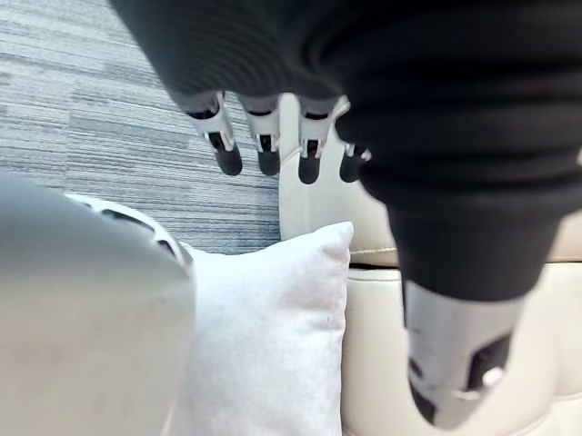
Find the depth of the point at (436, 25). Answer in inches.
I'd estimate 1.6 in.
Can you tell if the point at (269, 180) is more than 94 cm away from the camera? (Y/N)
N
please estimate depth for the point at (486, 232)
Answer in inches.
I'd estimate 2.0 in.
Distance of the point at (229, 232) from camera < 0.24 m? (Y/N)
N
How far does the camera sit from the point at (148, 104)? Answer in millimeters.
I'd say 536 mm.
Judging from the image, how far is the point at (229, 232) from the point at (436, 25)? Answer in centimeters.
They're about 55.9 cm apart.
